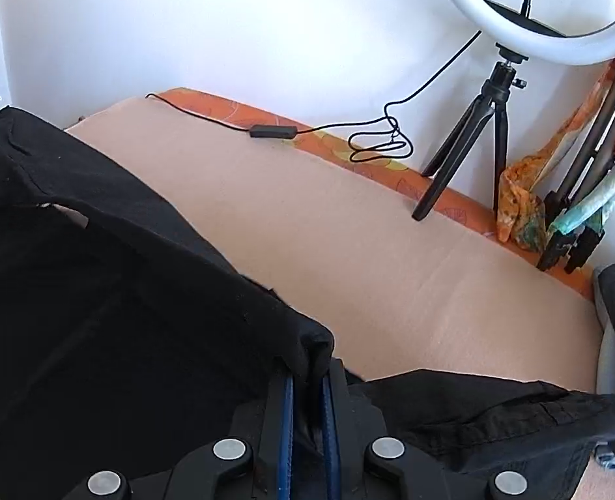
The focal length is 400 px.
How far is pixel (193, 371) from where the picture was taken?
roughly 11 inches

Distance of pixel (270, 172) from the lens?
roughly 19 inches

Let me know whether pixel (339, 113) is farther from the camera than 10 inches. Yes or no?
yes

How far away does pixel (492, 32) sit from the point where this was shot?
roughly 13 inches

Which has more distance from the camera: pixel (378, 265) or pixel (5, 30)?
pixel (5, 30)

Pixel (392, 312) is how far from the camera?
roughly 14 inches

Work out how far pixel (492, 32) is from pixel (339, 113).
roughly 11 inches

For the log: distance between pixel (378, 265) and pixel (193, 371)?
roughly 8 inches

